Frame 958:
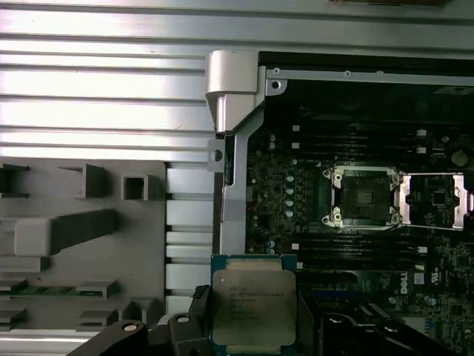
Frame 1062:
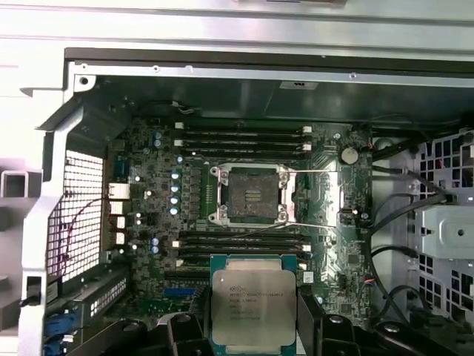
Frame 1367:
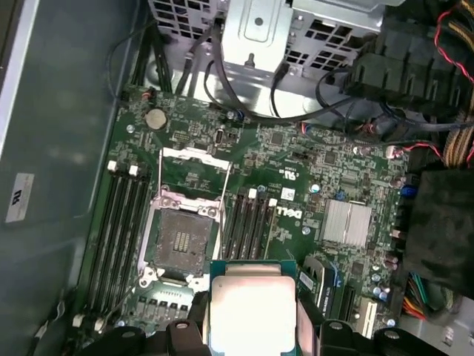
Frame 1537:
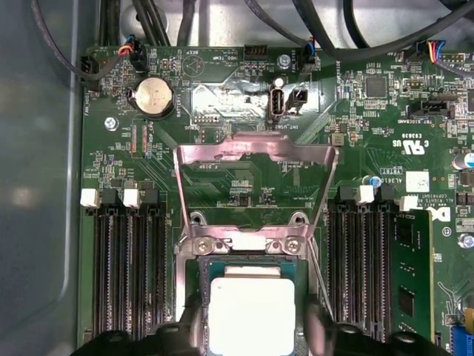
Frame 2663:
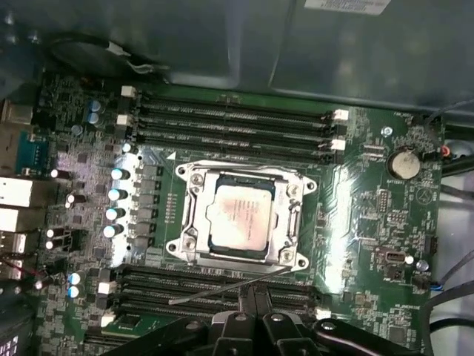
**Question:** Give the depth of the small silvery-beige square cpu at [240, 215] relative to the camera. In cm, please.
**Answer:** 20.7 centimetres.

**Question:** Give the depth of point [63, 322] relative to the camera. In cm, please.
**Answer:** About 21.3 centimetres from the camera.

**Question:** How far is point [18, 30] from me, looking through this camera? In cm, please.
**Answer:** 15.7 centimetres or so.

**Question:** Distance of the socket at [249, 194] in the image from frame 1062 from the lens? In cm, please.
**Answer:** Roughly 34.8 centimetres from the viewpoint.

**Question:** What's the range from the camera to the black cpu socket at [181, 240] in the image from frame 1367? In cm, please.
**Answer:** Depth: 29.1 centimetres.

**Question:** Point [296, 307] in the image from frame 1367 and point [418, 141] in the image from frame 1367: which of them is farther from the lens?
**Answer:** Point [418, 141] in the image from frame 1367 is the more distant one.

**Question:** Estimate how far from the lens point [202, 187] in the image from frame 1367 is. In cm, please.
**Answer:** I'd estimate 29.6 centimetres.

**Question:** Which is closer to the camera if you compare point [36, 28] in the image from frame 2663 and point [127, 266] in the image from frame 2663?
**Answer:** Point [36, 28] in the image from frame 2663 is closest.

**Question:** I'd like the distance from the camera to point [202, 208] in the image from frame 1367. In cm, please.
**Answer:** Point [202, 208] in the image from frame 1367 sits about 28.9 centimetres away.

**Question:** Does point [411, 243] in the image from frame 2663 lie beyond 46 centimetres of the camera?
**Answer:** no

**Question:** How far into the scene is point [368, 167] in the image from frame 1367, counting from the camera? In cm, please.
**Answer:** Approximately 30.6 centimetres.

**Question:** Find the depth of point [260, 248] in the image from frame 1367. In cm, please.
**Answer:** 29.6 centimetres.

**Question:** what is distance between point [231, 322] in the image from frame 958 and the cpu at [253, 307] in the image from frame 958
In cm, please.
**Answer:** Just about 1.4 centimetres.

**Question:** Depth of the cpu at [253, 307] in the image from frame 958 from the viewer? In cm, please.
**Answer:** It's 14.9 centimetres away.

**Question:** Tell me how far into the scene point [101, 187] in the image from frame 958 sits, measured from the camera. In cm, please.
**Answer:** It's roughly 35.9 centimetres from the lens.

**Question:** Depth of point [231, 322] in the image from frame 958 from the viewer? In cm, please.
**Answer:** The camera is 14.9 centimetres from point [231, 322] in the image from frame 958.

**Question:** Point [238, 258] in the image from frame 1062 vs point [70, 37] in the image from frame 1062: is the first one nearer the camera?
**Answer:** yes

